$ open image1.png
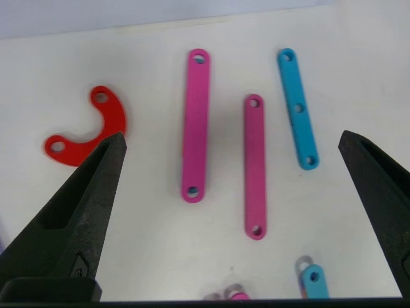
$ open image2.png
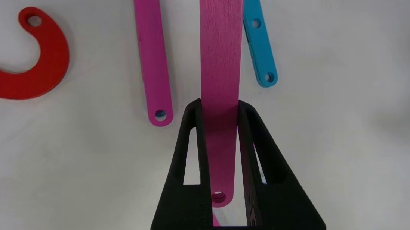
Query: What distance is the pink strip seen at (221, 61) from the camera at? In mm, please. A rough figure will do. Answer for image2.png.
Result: 109
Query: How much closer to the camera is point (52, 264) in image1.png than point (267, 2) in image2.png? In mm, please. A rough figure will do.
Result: 168
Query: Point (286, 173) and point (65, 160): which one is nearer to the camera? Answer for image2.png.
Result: point (286, 173)
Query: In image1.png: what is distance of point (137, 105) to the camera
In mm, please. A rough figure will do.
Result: 235
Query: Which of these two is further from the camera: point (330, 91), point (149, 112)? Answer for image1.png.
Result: point (330, 91)
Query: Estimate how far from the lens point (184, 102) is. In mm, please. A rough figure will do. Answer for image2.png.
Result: 208
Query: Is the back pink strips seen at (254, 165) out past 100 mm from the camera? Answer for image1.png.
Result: yes
